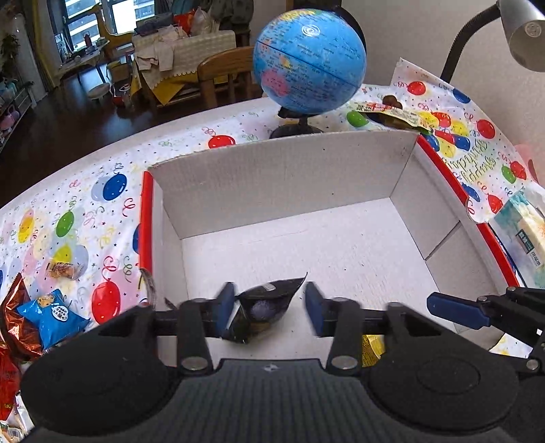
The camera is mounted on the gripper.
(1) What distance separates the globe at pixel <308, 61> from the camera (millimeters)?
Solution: 207mm or so.
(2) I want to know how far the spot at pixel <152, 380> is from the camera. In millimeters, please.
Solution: 49mm from the camera.
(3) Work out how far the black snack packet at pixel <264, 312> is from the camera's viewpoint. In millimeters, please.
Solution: 139mm from the camera.
